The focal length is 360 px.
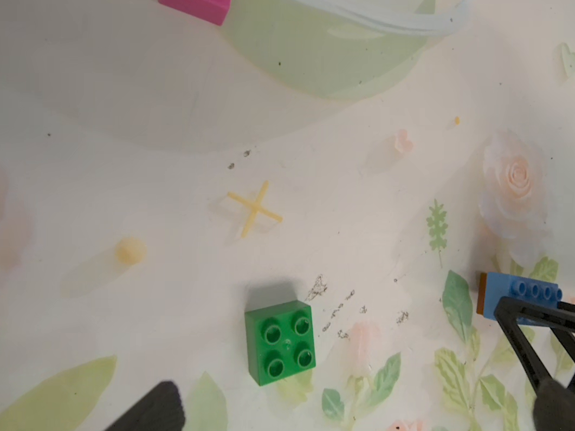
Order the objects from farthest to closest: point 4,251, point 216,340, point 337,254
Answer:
point 337,254
point 216,340
point 4,251

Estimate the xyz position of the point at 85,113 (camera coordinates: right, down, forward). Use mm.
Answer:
(-90, -44, 189)

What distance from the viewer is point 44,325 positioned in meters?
0.182

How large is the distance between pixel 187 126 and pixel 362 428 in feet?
0.659

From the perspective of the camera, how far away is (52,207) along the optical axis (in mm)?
184

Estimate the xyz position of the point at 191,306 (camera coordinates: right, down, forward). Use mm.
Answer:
(-46, 43, 202)

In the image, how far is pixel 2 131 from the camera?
17.9cm

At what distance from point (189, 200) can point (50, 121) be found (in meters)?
0.065

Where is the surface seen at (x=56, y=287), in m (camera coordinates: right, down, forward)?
(-0.097, 0.029, 0.184)

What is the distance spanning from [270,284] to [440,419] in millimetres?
165

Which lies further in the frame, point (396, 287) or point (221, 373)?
point (396, 287)

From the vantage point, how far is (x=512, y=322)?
0.220m

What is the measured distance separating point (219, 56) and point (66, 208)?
102mm

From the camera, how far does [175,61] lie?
0.664ft

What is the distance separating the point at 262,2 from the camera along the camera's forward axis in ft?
0.718

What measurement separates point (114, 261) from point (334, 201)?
11.9cm

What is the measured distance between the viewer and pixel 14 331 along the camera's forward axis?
0.179 m

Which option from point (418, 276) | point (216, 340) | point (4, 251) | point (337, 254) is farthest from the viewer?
point (418, 276)

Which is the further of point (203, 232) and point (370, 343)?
point (370, 343)

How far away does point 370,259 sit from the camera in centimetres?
24.0

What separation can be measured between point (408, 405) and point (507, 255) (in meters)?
0.146

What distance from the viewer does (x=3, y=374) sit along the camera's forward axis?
7.01 inches

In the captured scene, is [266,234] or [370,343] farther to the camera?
[370,343]
